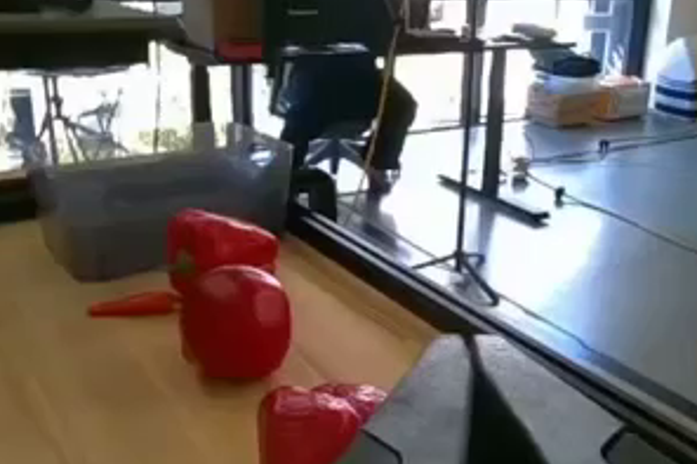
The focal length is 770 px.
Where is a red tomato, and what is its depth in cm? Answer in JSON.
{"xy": [234, 316], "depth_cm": 43.1}
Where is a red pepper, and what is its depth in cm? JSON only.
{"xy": [213, 243], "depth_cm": 51.6}
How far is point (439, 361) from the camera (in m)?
0.094
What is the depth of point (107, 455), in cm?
38.0
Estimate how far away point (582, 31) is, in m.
4.966
